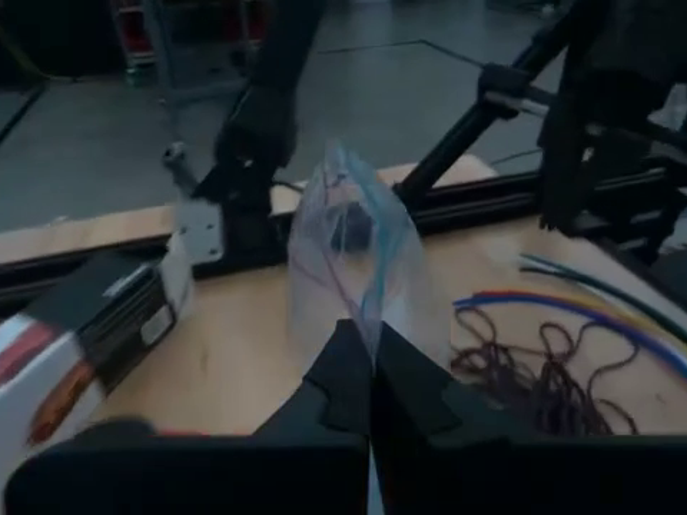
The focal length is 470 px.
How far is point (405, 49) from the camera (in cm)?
433.4
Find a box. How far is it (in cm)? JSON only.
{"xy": [12, 398], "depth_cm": 28.6}
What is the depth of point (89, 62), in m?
3.684
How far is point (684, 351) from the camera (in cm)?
36.2
